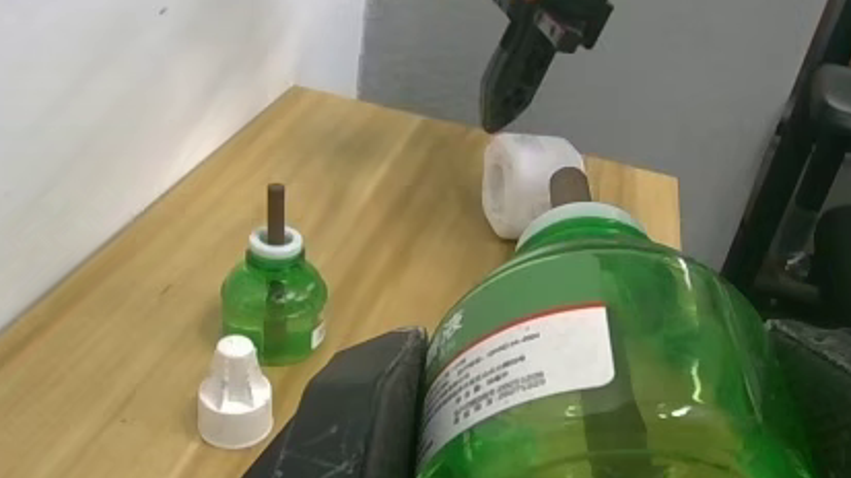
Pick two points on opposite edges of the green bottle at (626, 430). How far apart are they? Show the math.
Real span ≈ 3.8 cm
Opposite edges: (424, 407), (803, 451)
Span in the image = √((803 − 424)² + (451 − 407)²) = 382 px
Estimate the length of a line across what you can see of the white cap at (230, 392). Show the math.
Real span ≈ 2.6 cm
Opposite edges: (198, 392), (270, 392)
Span in the image = 270 − 198 = 72 px
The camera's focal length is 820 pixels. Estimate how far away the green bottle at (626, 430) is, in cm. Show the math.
Depth = focal length × real span / span in the image = 820 × 3.8 / 382 = 8.2 cm
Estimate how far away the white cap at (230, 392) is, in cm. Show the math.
Depth = focal length × real span / span in the image = 820 × 2.6 / 72 = 29.6 cm
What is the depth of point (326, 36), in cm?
65.2
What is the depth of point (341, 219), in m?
0.455
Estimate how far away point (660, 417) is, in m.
0.073
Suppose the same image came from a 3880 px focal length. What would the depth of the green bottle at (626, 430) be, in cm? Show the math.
Depth = focal length × real span / span in the image = 3880 × 3.8 / 382 = 38.6 cm
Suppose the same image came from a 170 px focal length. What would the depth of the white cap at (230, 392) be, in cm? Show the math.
Depth = focal length × real span / span in the image = 170 × 2.6 / 72 = 6.1 cm
